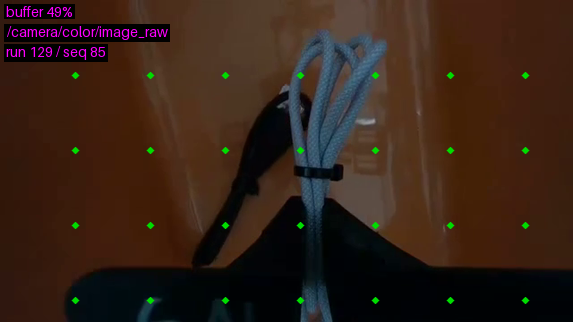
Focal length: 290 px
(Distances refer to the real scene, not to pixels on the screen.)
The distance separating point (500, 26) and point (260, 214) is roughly 14.5cm.
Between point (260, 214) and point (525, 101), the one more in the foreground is point (525, 101).
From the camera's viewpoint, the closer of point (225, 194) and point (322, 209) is point (322, 209).
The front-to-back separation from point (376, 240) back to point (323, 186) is 2.5cm.
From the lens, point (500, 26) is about 11.2cm away.
